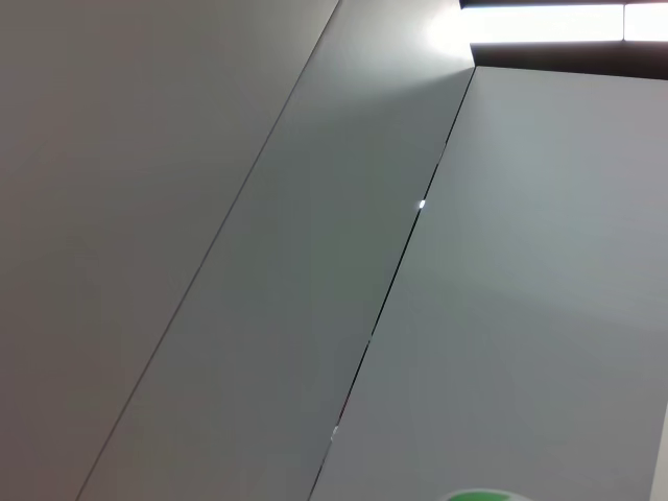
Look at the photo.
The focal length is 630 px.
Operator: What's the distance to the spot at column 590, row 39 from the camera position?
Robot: 2.328 m
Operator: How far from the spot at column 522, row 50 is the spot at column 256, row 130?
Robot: 2.225 m
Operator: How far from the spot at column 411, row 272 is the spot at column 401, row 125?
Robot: 0.229 m
